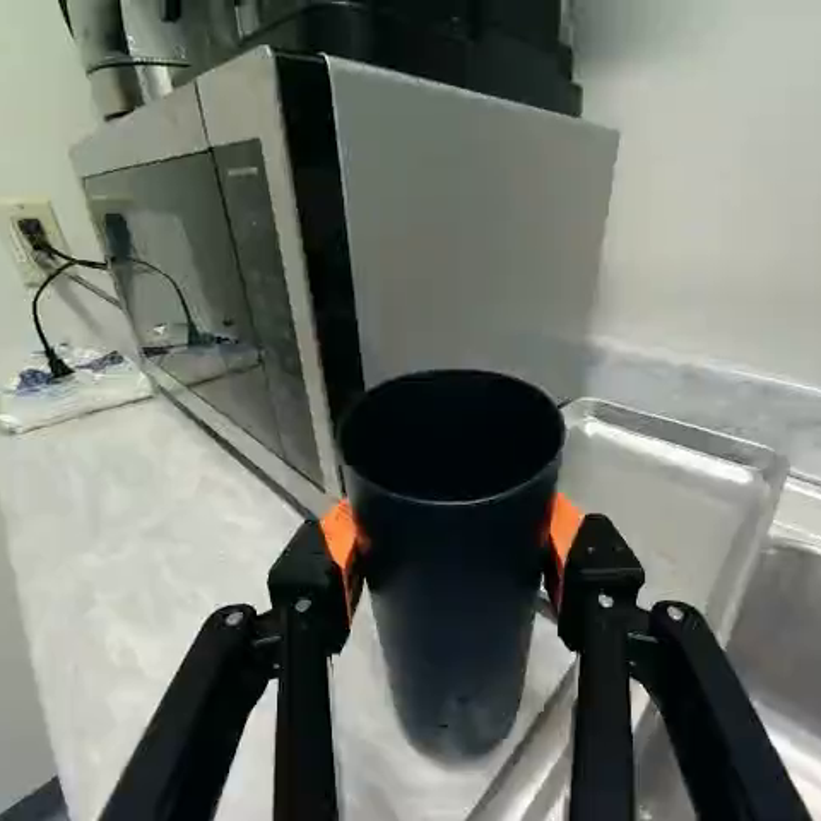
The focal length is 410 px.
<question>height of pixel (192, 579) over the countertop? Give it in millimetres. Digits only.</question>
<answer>0</answer>
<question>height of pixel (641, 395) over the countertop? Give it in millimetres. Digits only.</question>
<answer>27</answer>
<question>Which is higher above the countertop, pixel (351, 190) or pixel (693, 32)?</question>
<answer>pixel (693, 32)</answer>
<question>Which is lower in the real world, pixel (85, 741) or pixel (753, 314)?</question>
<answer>pixel (85, 741)</answer>
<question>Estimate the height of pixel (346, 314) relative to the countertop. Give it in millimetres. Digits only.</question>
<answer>201</answer>
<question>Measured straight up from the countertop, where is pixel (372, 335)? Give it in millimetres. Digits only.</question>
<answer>184</answer>
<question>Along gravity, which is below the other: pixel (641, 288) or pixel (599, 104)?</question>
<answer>pixel (641, 288)</answer>
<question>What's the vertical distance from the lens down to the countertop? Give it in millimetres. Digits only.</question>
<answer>264</answer>
